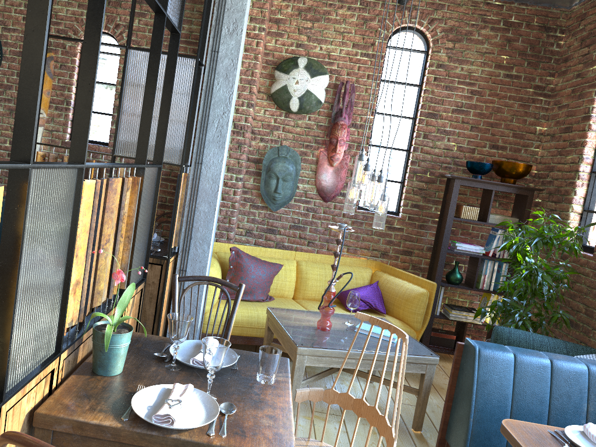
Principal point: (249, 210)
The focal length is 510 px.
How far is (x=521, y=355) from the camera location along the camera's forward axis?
240 cm

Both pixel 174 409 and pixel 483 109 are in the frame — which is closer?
pixel 174 409

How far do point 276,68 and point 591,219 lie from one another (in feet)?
9.54

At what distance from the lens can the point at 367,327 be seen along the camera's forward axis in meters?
3.44

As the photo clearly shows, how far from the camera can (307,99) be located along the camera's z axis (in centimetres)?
473

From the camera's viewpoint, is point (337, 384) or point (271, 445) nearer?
point (271, 445)

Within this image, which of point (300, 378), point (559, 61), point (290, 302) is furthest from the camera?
point (559, 61)

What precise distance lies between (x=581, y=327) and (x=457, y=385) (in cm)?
185

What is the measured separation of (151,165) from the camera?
93.7 inches

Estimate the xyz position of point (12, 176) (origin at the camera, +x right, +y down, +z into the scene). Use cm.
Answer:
(-56, -8, 122)

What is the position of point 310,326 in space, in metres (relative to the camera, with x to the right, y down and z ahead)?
(0.40, 0.77, 3.37)

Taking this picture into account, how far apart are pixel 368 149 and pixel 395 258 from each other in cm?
107

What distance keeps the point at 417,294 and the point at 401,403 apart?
0.97 m

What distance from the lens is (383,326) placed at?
76.6 inches

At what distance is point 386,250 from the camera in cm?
492

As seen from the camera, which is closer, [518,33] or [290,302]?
[290,302]

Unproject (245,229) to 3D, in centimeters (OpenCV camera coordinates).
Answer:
(-3, 18, 497)

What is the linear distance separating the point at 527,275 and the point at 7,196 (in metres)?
3.55

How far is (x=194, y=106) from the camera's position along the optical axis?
340 cm

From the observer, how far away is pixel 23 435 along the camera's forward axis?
3.30ft

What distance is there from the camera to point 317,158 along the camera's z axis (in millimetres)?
4890

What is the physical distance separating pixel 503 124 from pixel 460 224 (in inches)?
39.3

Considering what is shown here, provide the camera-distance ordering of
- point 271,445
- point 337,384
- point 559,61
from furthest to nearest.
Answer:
point 559,61 → point 337,384 → point 271,445
